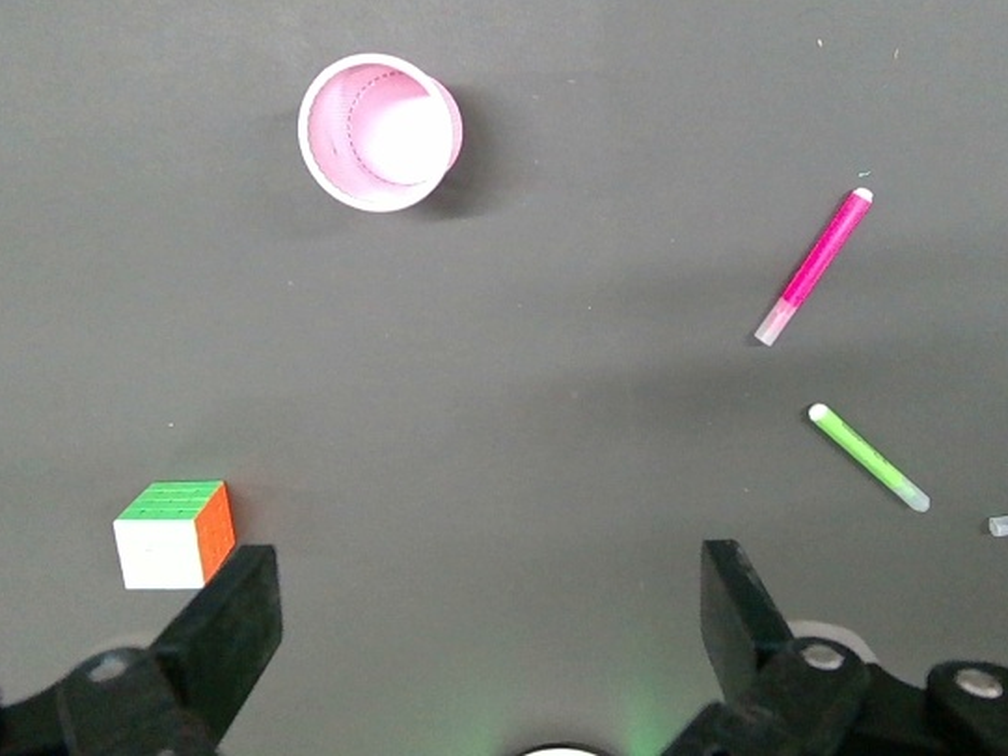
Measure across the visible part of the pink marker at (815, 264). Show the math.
Actual size ~ 13.5 cm
Edge pixels: (761, 341), (868, 189)
Size in pixels = sqrt((868 - 761)**2 + (341 - 189)**2) = 186 px
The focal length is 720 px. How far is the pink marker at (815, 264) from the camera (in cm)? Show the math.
Distance from the camera = focal length * actual size / size in pixels = 720 * 13.5 / 186 = 52.3 cm
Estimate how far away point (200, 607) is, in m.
0.123
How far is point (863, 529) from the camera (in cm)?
60.0
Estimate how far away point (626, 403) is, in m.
0.568
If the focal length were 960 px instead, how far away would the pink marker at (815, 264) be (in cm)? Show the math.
Distance from the camera = focal length * actual size / size in pixels = 960 * 13.5 / 186 = 69.7 cm
